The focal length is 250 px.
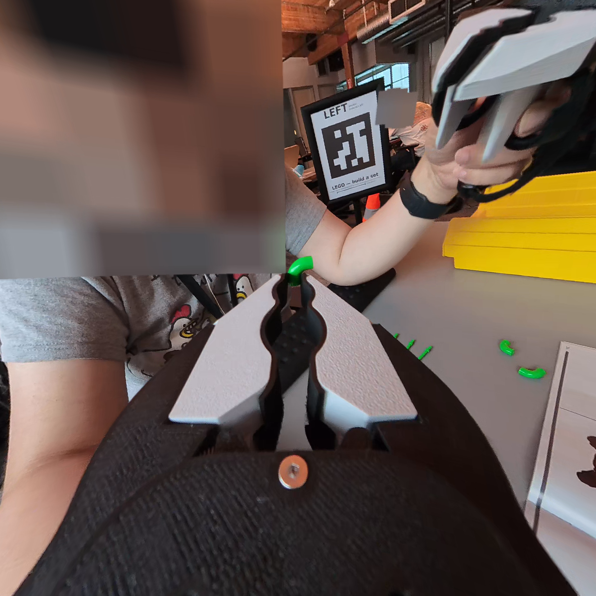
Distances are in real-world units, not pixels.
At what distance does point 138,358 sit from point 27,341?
0.135 m

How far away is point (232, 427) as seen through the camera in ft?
0.211

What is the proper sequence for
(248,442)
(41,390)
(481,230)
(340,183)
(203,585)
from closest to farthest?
(203,585) < (248,442) < (41,390) < (481,230) < (340,183)

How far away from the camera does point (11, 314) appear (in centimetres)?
23.6

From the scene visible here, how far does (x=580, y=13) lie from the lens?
120 millimetres

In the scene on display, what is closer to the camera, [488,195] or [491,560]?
[491,560]

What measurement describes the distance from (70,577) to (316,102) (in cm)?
94.7

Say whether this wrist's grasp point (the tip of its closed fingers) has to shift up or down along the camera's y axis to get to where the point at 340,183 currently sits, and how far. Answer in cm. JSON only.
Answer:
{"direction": "up", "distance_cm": 38.6}

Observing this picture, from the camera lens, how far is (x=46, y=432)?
0.217 meters

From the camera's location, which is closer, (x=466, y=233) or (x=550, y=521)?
(x=550, y=521)

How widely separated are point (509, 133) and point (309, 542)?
0.688 ft

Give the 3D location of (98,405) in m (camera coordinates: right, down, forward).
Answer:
(-0.196, 0.106, 0.246)

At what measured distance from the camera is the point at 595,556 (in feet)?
0.513

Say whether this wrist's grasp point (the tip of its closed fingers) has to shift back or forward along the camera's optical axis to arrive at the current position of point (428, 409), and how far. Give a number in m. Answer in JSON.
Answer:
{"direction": "back", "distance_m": 0.087}

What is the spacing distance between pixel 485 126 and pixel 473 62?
8.1 cm

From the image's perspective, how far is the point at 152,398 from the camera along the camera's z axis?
69 millimetres

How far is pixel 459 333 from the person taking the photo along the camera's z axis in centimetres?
33.8

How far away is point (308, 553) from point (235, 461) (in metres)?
0.020

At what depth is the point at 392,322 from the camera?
39.2 cm

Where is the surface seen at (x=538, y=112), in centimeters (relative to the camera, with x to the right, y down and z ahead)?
(13.6, -10.5, 14.1)

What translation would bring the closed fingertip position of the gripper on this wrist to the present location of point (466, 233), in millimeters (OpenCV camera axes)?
(282, -94, 265)

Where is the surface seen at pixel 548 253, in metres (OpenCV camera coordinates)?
(0.360, -0.064, 0.359)

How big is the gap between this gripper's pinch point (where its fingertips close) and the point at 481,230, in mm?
395

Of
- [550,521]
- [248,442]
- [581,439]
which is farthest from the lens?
[581,439]

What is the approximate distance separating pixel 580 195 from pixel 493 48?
0.547 metres

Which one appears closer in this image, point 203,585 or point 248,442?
point 203,585

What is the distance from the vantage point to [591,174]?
0.423 metres
